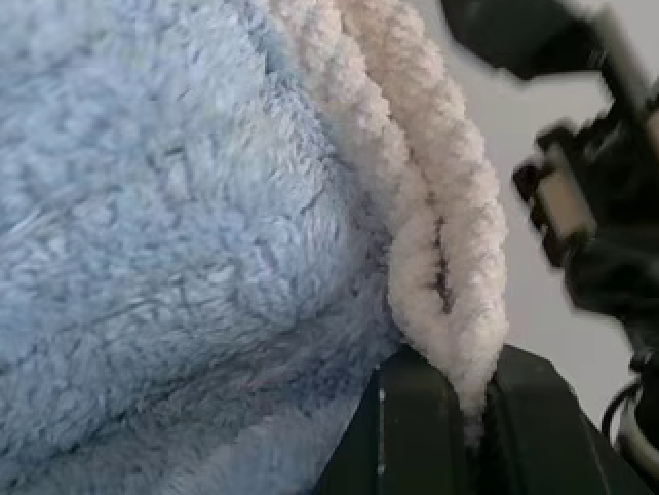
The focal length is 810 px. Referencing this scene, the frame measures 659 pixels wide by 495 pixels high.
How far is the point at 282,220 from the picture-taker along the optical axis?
0.091m

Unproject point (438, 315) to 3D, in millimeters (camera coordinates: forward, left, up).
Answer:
(85, -12, -7)

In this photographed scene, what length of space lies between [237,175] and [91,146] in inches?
0.61

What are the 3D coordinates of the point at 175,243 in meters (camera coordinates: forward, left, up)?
(0.086, 0.016, 0.000)

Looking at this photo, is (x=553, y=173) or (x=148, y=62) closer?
(x=148, y=62)

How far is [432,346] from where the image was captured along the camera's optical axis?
3.27 inches

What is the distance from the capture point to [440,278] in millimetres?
87

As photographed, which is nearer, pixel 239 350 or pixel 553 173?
pixel 239 350

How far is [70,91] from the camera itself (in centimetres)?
7.9

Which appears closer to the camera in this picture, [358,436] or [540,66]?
[358,436]

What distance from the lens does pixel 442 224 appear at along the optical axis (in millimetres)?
91

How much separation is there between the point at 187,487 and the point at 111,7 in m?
0.053

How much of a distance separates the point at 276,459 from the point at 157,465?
0.014 meters

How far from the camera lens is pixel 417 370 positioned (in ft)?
0.265

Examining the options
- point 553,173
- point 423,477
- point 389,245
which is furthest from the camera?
point 553,173

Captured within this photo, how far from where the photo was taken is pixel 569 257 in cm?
23.0

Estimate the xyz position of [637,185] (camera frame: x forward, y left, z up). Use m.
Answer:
(0.225, -0.087, 0.017)

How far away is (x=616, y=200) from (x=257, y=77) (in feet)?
0.540

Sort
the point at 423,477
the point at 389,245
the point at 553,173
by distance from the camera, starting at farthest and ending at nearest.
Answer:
the point at 553,173
the point at 389,245
the point at 423,477

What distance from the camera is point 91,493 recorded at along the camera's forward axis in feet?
0.295

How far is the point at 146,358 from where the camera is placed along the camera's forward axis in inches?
3.44

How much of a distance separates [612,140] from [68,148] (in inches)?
7.33
